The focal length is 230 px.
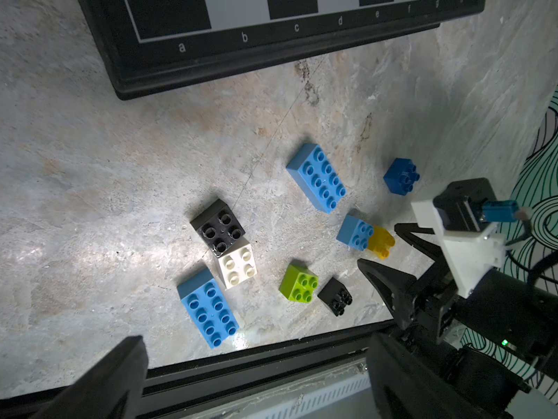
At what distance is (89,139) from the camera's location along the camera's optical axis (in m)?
0.140

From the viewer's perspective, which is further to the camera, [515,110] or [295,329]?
[515,110]

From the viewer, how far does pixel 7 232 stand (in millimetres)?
127

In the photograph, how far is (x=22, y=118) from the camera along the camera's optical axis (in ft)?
0.396

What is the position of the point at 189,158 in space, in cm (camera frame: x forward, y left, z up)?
(17.8, 7.0, 3.7)

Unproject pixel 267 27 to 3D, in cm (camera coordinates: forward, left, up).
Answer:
(14.7, 0.8, 10.6)

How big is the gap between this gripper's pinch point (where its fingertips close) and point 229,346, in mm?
180

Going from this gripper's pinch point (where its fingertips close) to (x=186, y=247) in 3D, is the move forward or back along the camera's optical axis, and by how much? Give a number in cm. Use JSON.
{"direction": "forward", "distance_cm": 9.9}

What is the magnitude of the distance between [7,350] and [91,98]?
16.9 centimetres

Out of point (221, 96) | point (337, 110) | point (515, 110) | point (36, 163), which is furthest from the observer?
point (515, 110)

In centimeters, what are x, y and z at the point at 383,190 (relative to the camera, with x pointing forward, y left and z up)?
(32.1, -13.3, 2.3)

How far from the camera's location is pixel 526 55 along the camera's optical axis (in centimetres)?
43.8

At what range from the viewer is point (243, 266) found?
20.8 centimetres

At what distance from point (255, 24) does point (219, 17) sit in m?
0.022

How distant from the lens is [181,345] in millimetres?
213

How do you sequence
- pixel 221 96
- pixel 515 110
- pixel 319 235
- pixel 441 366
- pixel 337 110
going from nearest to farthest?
pixel 221 96 < pixel 337 110 < pixel 319 235 < pixel 441 366 < pixel 515 110

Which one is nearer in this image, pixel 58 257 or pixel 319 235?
pixel 58 257

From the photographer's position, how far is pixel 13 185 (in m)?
0.124

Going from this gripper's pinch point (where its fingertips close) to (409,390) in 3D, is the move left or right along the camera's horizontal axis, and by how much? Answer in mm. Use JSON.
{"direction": "right", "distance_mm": 48}

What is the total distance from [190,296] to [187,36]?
169 millimetres

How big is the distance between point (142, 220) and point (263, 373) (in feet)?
0.749

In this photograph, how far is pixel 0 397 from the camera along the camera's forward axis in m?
0.143

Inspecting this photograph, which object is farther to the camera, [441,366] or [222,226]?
[441,366]

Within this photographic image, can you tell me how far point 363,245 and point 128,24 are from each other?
0.282 metres

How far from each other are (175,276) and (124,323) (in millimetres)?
52

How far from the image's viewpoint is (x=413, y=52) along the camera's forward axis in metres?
0.287

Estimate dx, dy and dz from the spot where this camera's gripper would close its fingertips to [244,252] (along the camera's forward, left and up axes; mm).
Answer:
(107, 21, 17)
